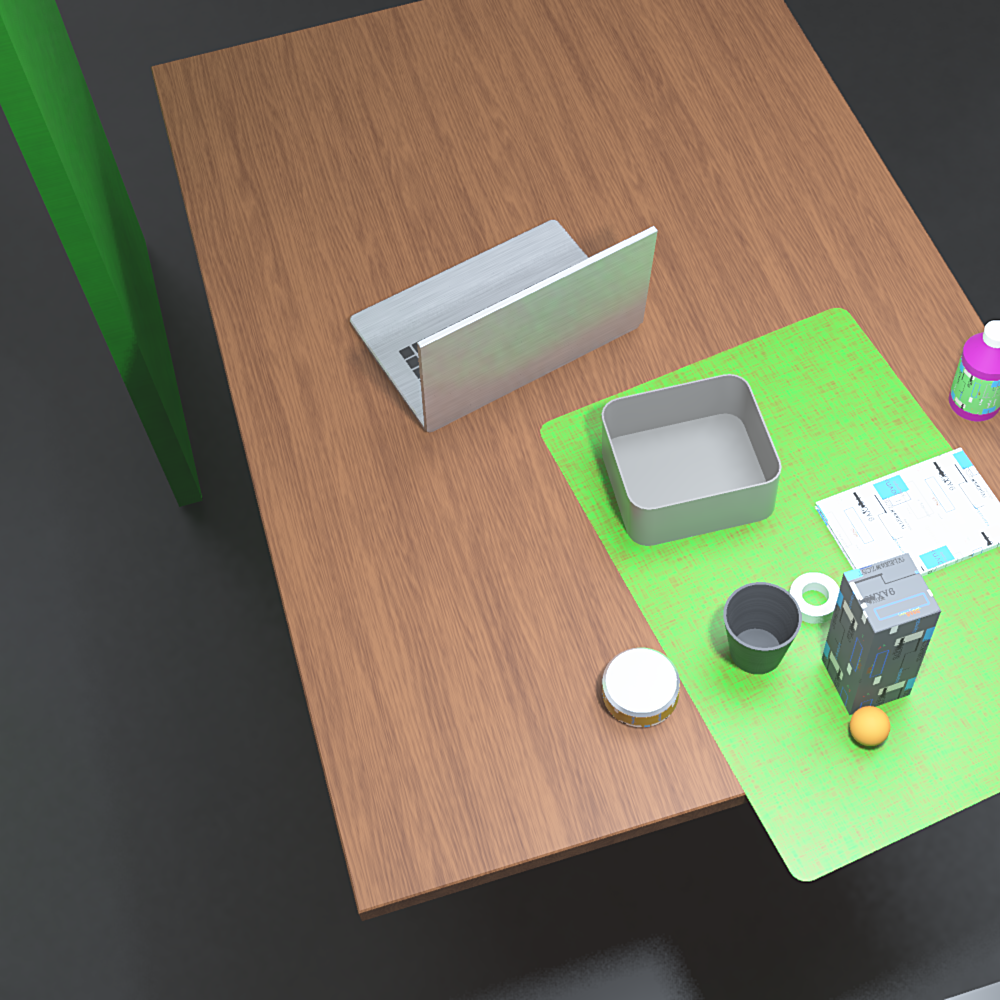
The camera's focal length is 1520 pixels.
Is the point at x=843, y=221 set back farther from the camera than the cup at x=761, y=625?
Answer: Yes.
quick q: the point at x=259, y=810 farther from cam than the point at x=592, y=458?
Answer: Yes.
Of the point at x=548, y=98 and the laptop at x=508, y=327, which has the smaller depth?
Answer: The laptop at x=508, y=327.
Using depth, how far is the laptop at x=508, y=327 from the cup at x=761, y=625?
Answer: 1.5 ft.
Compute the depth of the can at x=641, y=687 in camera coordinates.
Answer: 5.5 ft.
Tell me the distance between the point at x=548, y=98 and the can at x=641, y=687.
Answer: 3.2 ft.
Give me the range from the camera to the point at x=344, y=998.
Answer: 7.4 ft.
